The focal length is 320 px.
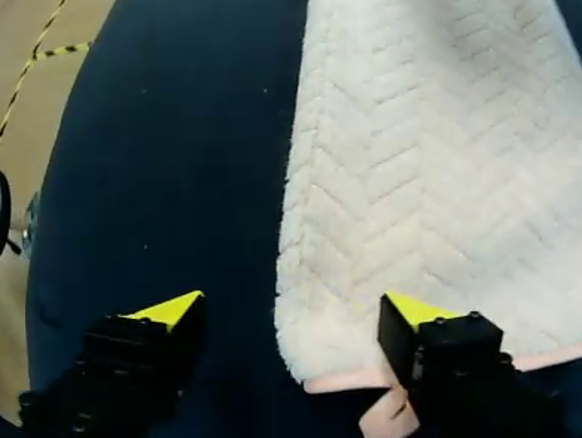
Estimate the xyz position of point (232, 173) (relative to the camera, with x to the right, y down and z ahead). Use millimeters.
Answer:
(-29, -23, 157)

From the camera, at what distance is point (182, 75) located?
16.7 centimetres

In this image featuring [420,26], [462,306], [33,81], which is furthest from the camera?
[33,81]

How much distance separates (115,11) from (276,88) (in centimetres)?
16.3

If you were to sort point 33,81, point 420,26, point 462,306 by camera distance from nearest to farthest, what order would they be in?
point 462,306, point 420,26, point 33,81

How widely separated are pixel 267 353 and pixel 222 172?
0.307ft

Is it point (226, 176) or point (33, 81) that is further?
point (33, 81)

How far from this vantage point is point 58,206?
0.530 feet

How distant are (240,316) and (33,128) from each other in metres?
1.423

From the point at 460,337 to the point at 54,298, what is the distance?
211 mm

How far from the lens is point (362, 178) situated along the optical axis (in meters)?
0.135

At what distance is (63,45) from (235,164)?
62.05 inches

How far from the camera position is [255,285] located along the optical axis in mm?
149

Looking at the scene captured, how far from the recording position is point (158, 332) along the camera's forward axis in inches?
3.20

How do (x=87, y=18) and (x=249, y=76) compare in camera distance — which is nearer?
(x=249, y=76)

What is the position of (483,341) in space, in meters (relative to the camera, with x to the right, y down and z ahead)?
(0.051, 0.035, 0.069)

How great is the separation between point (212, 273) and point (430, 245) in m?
0.103

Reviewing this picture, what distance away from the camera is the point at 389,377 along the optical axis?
0.106 metres

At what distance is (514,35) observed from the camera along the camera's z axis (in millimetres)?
135

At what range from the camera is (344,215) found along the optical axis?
132 millimetres

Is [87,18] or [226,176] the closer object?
[226,176]

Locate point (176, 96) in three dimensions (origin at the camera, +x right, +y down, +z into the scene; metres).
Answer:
(-0.067, -0.070, 0.165)

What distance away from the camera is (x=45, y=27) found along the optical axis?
107.7 centimetres
